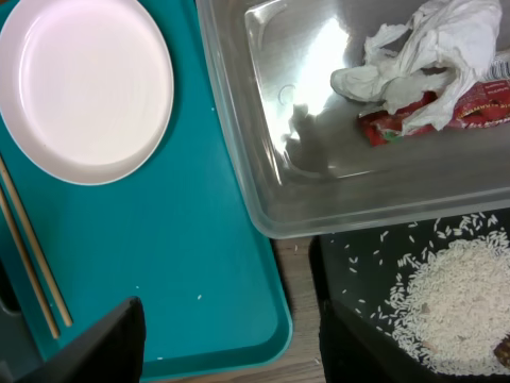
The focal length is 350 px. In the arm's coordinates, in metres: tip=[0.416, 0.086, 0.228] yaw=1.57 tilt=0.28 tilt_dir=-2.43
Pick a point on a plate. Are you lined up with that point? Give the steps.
Plate: pixel (83, 69)
Going straight down, the gripper lands at: (278, 176)
Offset right in the image ≈ -0.189 m
Offset up in the image ≈ 0.096 m
Image right, in the arm's axes = (cos(yaw), sin(yaw)) = (cos(1.57), sin(1.57)) = (0.001, 1.000)
Image up, in the arm's axes = (-sin(yaw), cos(yaw)) = (-1.000, 0.001)
Move = offset right × image right + offset up × image up = -0.189 × (0.001, 1.000) + 0.096 × (-1.000, 0.001) = (-0.096, -0.189) m
New position = tip + move = (0.416, 0.086) + (-0.096, -0.189) = (0.320, -0.103) m
Length of the move = √((-0.096)² + (-0.189)²) = 0.212 m
Lined up (within 0.02 m)? 0.212 ≥ 0.02, so no
